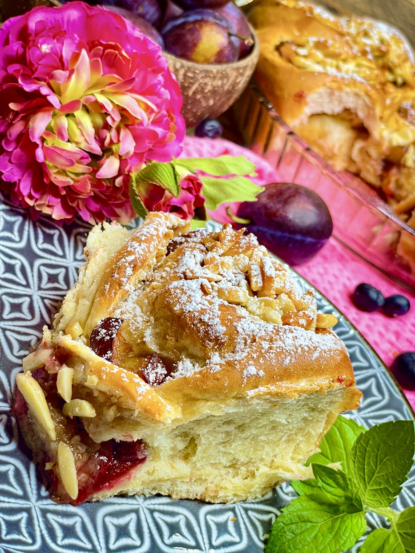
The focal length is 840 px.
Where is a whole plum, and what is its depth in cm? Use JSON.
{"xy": [288, 221], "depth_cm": 38.9}
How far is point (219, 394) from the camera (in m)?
0.255
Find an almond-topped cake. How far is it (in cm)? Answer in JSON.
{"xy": [180, 370], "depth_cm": 25.9}
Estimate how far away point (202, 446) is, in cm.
27.2
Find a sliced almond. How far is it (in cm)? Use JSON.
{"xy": [36, 402], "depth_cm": 25.2}
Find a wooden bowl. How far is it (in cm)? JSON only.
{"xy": [211, 84], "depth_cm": 40.7}
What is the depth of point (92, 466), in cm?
25.7
